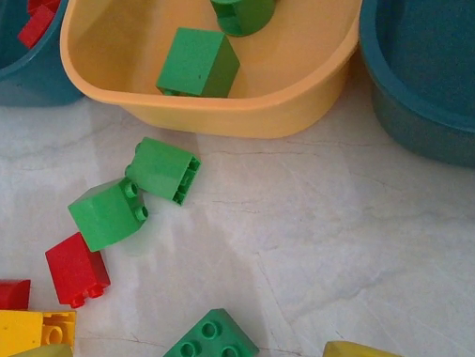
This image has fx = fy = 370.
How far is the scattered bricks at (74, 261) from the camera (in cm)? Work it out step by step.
Actual span ~ 4.1 cm
Opposite edges: (67, 239), (87, 297)
Span in pixels = sqrt((87 - 67)**2 + (297 - 239)**2) = 61 px
Distance from the camera = focal length * actual span / span in pixels = 370 * 4.1 / 61 = 24.9 cm
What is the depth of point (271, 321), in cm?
20.1
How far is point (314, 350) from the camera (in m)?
0.191
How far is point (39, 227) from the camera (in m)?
0.275
